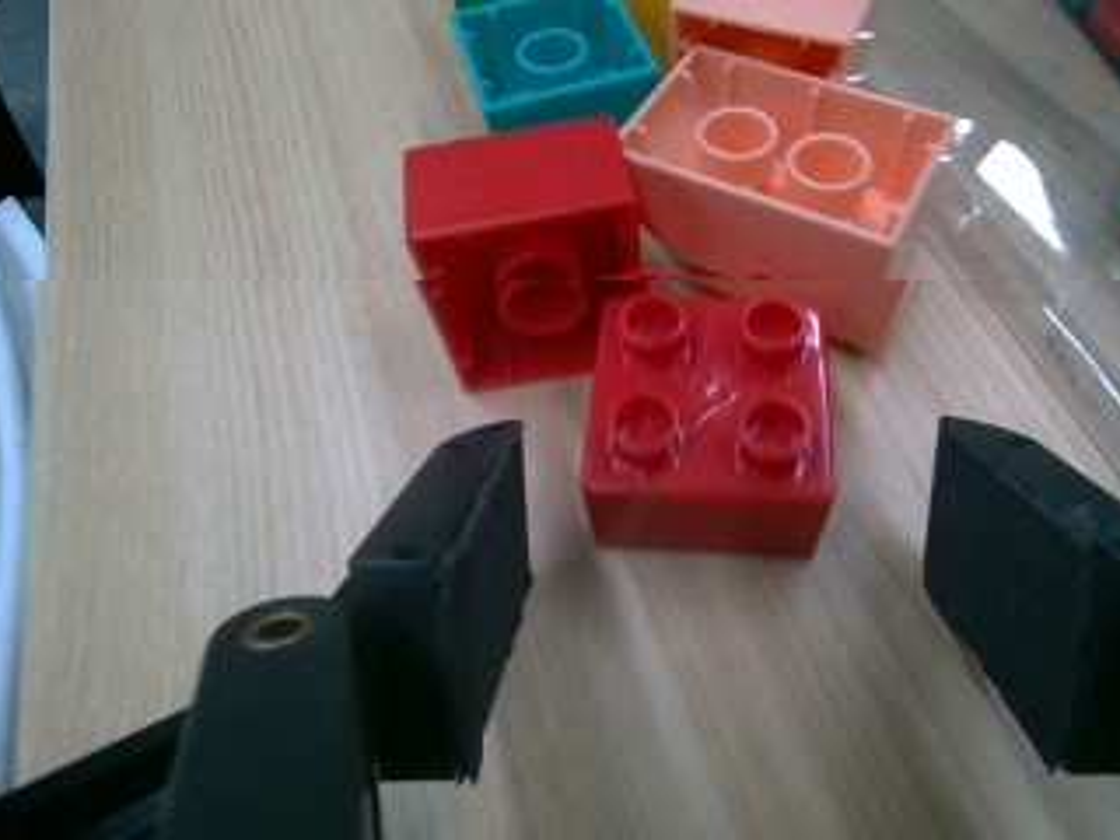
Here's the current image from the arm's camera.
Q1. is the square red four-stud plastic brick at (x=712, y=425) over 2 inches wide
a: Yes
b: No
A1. b: No

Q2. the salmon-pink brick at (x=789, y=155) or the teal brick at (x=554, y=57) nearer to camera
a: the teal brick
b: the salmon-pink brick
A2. b: the salmon-pink brick

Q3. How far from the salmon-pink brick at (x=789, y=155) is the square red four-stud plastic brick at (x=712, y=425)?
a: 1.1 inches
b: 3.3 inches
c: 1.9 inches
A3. c: 1.9 inches

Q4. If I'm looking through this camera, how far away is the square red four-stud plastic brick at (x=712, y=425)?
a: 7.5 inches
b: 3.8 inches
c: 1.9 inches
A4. b: 3.8 inches

